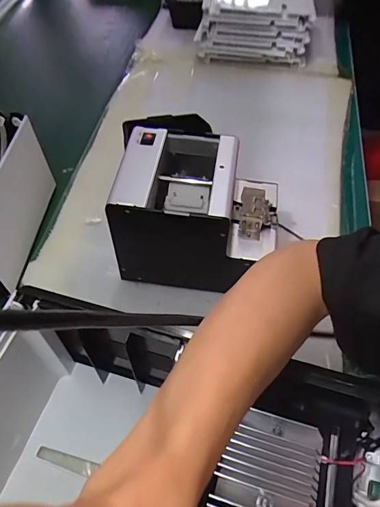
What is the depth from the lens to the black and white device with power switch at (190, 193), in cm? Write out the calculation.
Opposite edges: (193, 114), (193, 290)
Actual size across the view ≈ 20.8 cm
Size in pixels = 290 - 114 = 176 px
Focal length ≈ 400 px
Depth = focal length · actual size / size in pixels = 400 · 20.8 / 176 = 47.3 cm
